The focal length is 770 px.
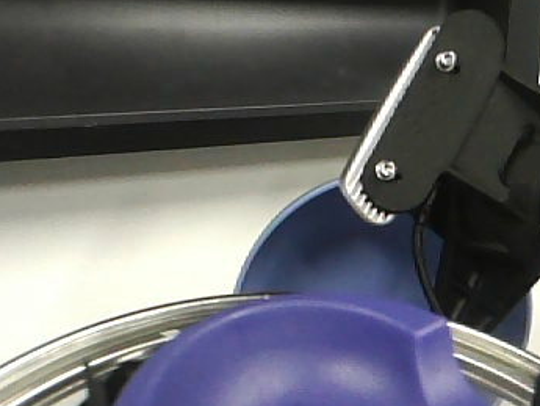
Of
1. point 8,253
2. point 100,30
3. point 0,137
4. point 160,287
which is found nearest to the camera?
point 0,137

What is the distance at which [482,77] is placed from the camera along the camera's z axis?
0.813ft

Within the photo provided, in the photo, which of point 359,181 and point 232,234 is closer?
point 359,181

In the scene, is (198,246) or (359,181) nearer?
(359,181)

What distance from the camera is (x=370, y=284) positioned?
40.1cm

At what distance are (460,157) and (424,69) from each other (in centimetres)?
3.2

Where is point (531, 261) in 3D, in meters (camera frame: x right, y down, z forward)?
(0.099, 0.022, 0.284)

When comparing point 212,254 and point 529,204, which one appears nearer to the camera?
point 529,204

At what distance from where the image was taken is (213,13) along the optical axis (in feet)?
1.583

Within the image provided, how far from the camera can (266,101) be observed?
483 millimetres

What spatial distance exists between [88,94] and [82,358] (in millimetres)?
269

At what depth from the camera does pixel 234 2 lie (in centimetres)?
48.8

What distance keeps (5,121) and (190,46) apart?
0.377 ft

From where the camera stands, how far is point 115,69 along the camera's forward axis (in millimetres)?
454

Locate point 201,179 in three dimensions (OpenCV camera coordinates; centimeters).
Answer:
(-4.7, -1.6, 53.5)

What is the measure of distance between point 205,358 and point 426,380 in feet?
0.097

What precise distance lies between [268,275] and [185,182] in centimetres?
17.3

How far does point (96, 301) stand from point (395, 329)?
44.0 centimetres

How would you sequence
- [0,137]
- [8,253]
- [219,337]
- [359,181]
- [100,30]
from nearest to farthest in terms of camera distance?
[219,337], [359,181], [0,137], [100,30], [8,253]

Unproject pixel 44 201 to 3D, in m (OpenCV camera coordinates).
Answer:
(-0.139, -0.001, 0.498)

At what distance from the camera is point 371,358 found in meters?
0.105

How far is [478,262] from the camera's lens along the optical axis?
0.302 metres

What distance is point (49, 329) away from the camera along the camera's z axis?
0.514 meters
